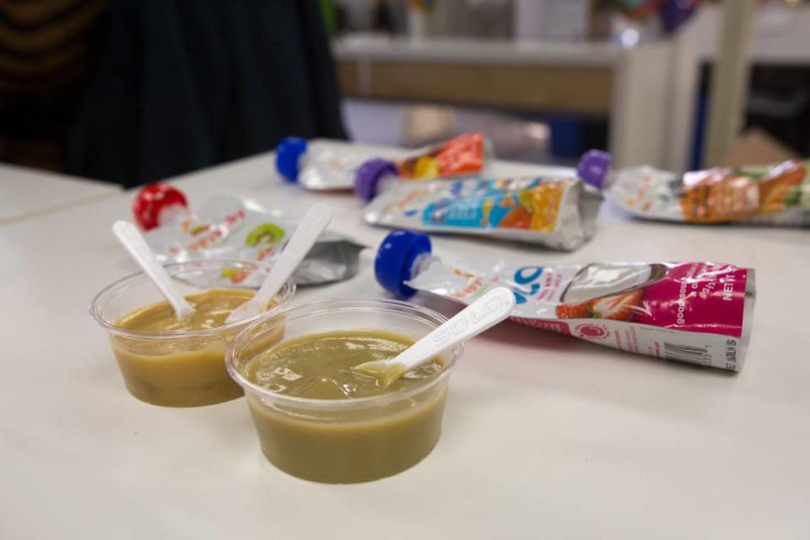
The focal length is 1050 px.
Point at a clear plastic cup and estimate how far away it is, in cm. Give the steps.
Pixel: (343, 421)
Edge pixels: (234, 379), (443, 411)
Size in pixels = √((443 - 234)² + (411 - 379)²) = 211 px
Actual size ≈ 6.6 cm
Depth = focal length · actual size / size in pixels = 1050 · 6.6 / 211 = 32.8 cm
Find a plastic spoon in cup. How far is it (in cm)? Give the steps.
Pixel: (443, 336)
Edge pixels: (357, 373), (514, 295)
Size in pixels = √((514 - 357)² + (373 - 295)²) = 175 px
Actual size ≈ 5.6 cm
Depth = focal length · actual size / size in pixels = 1050 · 5.6 / 175 = 33.6 cm
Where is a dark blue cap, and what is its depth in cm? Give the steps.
Pixel: (399, 261)
Edge pixels: (388, 291), (410, 231)
Size in pixels = √((410 - 388)² + (291 - 231)²) = 64 px
Actual size ≈ 2.6 cm
Depth = focal length · actual size / size in pixels = 1050 · 2.6 / 64 = 42.7 cm
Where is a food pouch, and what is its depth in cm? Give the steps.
Pixel: (597, 299)
Edge pixels: (375, 261), (749, 322)
Size in pixels = √((749 - 375)² + (322 - 261)²) = 379 px
Actual size ≈ 13.9 cm
Depth = focal length · actual size / size in pixels = 1050 · 13.9 / 379 = 38.5 cm
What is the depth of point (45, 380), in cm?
38.8
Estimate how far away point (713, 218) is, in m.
0.527
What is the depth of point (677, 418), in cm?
35.2
